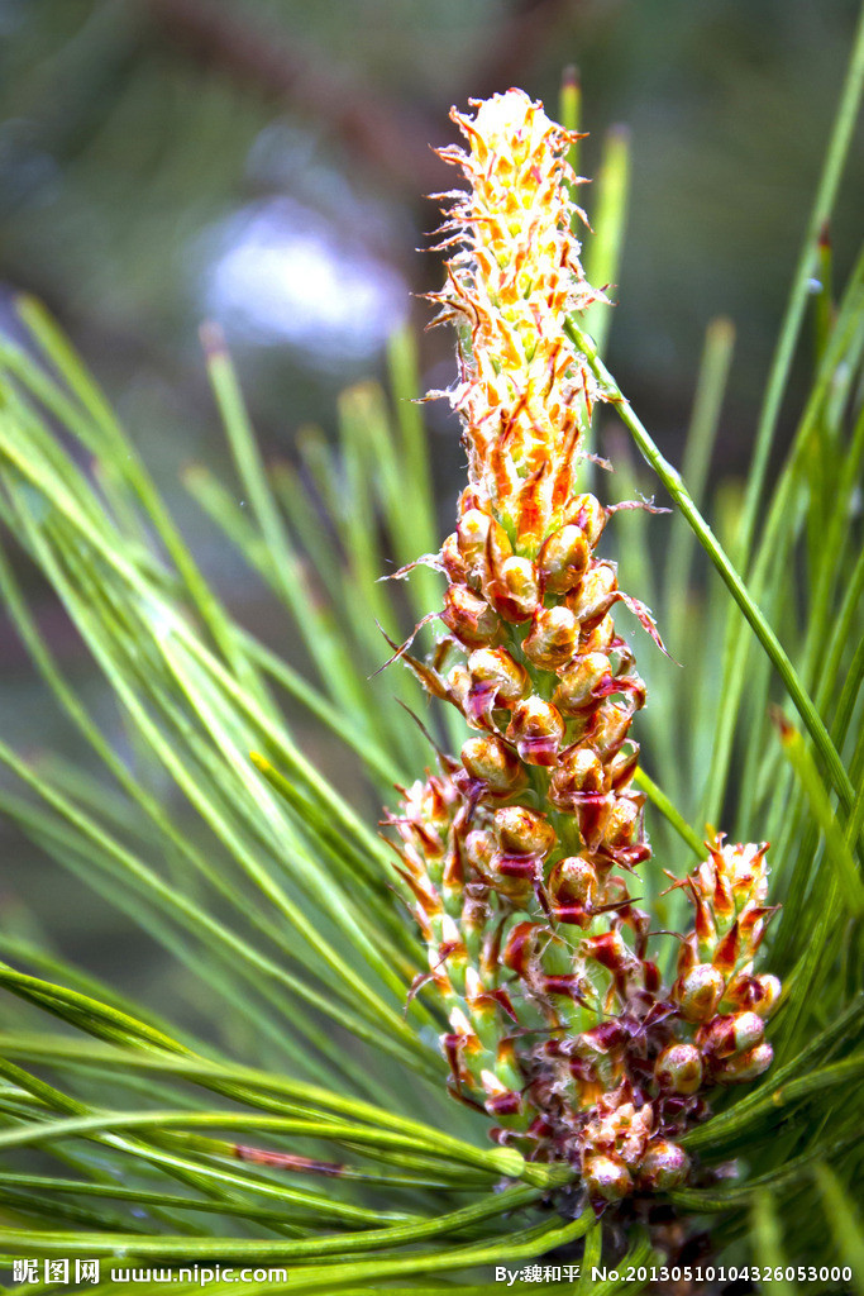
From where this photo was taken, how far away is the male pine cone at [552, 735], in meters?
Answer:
Somewhere near 0.110 m.
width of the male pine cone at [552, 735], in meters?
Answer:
Somewhere near 0.019 m.
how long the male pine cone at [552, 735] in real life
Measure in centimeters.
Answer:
Approximately 9.0 cm.
